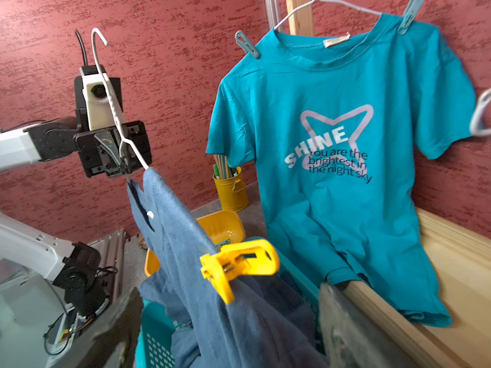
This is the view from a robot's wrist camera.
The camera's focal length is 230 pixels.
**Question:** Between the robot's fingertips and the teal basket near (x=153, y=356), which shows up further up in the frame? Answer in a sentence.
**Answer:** In the frame, the robot's fingertips appear further up.

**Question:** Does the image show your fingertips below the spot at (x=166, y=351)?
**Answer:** No.

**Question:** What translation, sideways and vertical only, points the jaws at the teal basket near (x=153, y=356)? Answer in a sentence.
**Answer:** In its own frame, the gripper should go toward the teal basket by 4.3 inches left and 11.7 inches down.

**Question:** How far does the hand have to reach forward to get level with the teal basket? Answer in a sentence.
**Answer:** Only counting the approach direction, the teal basket is forward of the fingertip plane by 5.1 inches.

